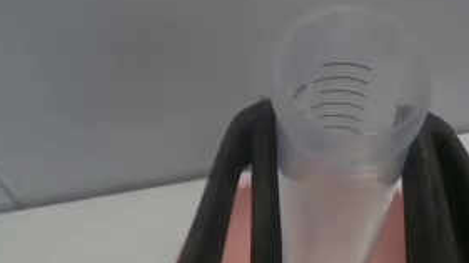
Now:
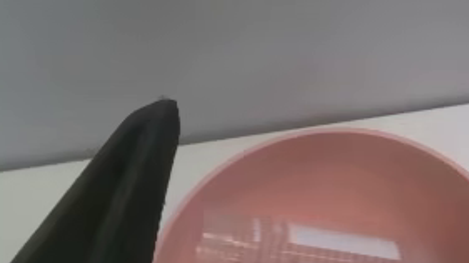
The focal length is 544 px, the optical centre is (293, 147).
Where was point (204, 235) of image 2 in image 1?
hidden
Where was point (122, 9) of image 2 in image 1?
[141, 79]
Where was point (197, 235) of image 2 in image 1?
hidden
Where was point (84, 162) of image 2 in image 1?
[107, 198]
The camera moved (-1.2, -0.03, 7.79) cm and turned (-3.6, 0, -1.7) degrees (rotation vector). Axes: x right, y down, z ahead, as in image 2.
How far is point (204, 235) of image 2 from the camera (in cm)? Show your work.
In image 1: hidden, so can't triangulate
Depth by eye ≈ 23.4 cm
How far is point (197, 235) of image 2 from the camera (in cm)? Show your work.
In image 1: hidden, so can't triangulate
Depth by eye ≈ 23.0 cm
